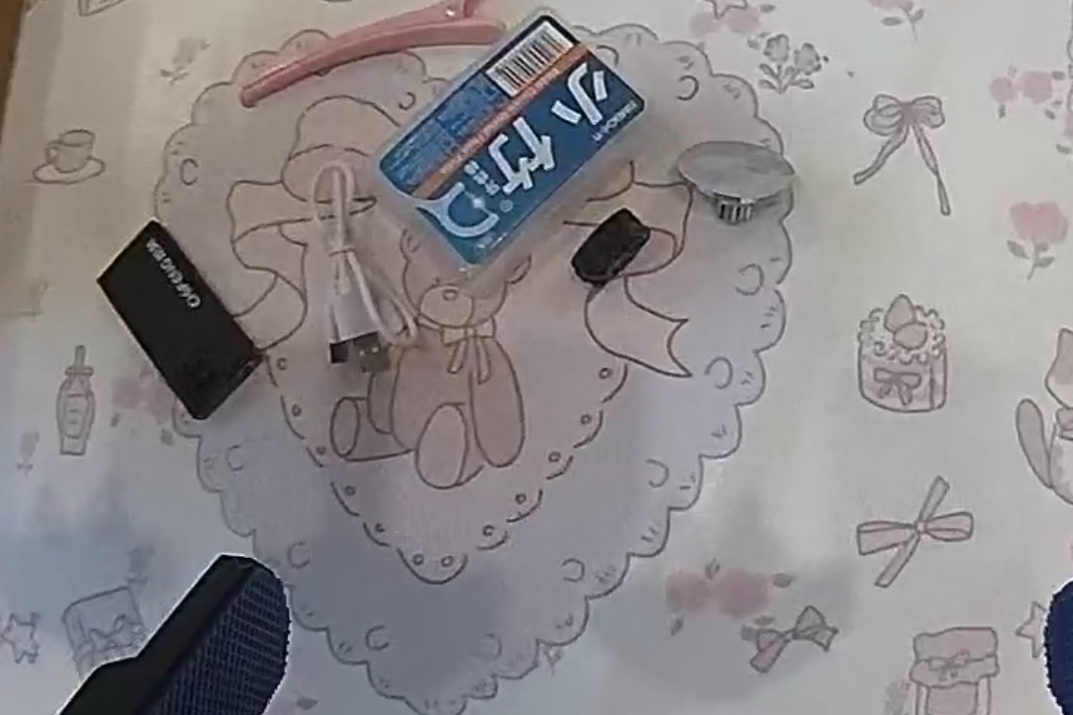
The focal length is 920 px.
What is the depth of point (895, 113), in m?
0.308
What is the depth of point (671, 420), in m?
0.288
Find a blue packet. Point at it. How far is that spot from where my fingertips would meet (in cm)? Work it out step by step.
Where the fingertips would meet: pixel (669, 564), depth ≈ 12.9 cm
Blue packet: pixel (515, 131), depth ≈ 27.1 cm
Ahead = object depth − fingertip depth = 27.1 − 12.9 = 14.2 cm
Right of the fingertips ≈ -4.5 cm
Down from the fingertips ≈ -9.1 cm
Distance = √(ahead² + right² + down²) = √(14.2² + (-4.5)² + (-9.1)²) = 17.5 cm
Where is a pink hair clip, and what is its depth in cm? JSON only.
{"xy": [450, 24], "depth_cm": 29.6}
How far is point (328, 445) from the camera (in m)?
0.283
